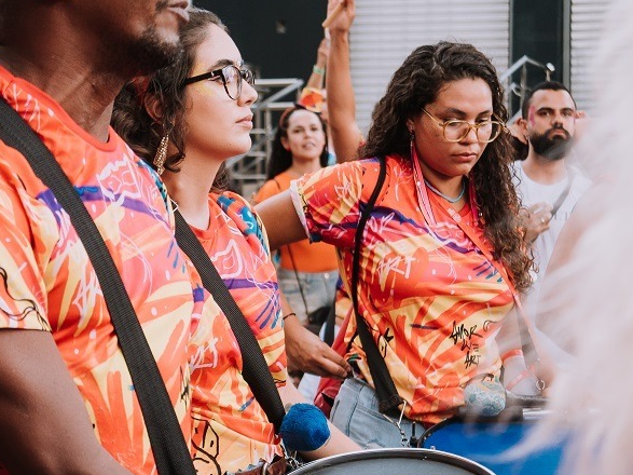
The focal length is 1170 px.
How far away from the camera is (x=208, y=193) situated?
10.2 ft

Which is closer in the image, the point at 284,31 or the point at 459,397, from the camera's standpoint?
the point at 459,397

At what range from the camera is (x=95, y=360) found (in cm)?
152

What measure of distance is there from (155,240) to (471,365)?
1994 mm

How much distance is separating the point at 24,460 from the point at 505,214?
282 centimetres

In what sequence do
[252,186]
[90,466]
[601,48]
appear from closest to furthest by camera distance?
[601,48]
[90,466]
[252,186]

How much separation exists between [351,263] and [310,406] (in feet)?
3.99

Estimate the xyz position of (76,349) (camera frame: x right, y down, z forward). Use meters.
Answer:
(-0.31, 0.15, 1.50)

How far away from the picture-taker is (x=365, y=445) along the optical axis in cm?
339

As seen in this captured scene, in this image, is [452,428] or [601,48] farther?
[452,428]

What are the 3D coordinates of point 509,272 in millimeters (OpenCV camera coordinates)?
(626, 114, 3848)

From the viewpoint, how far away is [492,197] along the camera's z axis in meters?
4.05

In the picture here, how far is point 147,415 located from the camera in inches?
61.1

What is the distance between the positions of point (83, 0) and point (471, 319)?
2.10 meters

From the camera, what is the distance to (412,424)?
11.4ft

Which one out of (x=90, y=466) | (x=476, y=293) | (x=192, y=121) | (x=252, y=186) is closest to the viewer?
(x=90, y=466)

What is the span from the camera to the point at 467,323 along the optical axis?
357 cm

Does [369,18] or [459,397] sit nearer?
[459,397]

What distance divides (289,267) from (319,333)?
141 cm

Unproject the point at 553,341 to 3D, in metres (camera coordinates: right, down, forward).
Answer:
(0.24, 0.10, 1.19)

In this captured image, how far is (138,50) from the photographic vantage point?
70.7 inches

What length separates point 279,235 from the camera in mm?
3957

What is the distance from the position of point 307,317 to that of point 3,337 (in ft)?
17.2
